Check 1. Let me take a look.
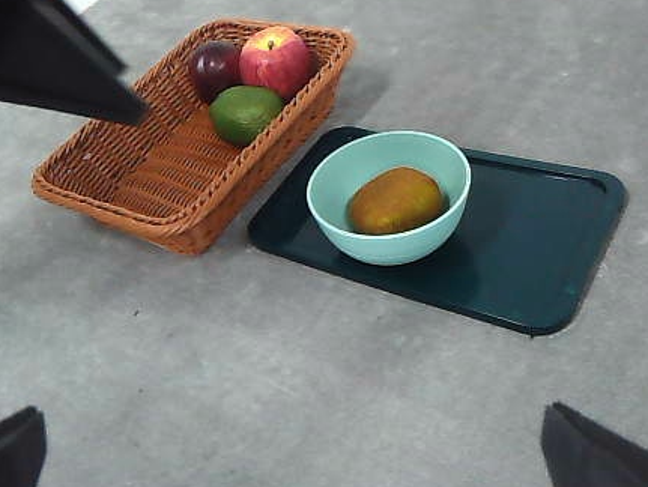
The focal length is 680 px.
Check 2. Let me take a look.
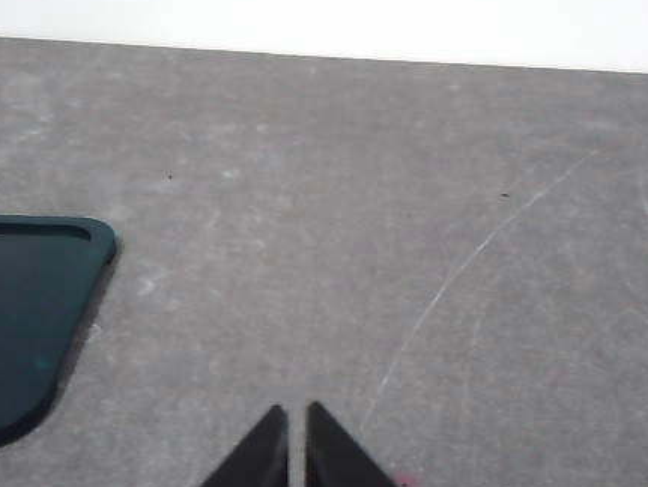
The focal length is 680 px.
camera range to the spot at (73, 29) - 68 cm
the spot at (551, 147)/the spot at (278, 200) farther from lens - The spot at (551, 147)
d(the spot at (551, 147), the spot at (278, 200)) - 24 cm
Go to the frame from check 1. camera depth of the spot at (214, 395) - 47 cm
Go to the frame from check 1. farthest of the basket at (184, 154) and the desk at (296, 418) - The basket
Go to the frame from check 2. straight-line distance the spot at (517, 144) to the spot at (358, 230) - 20 cm
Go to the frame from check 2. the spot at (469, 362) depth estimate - 32 cm
